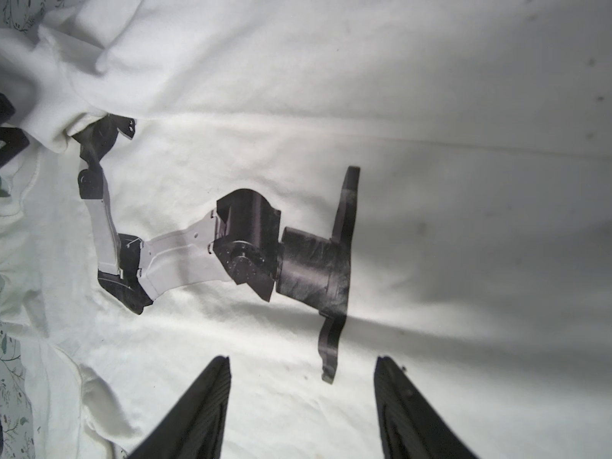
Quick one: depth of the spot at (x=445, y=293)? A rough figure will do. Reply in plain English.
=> The spot at (x=445, y=293) sits about 12 centimetres away.
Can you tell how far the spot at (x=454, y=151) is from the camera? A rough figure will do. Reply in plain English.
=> Close to 11 centimetres.
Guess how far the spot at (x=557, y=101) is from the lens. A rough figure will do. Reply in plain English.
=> I'd say 10 centimetres.
